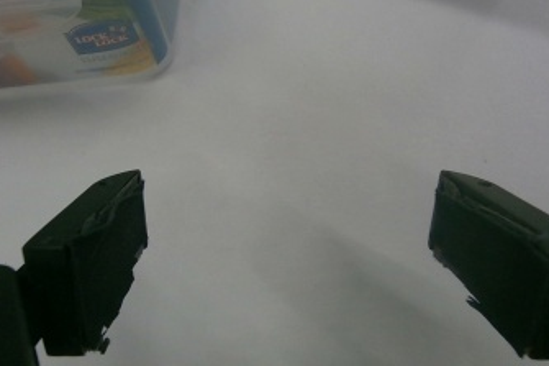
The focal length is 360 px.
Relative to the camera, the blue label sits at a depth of 17 centimeters.
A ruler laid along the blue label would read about 3 centimeters.
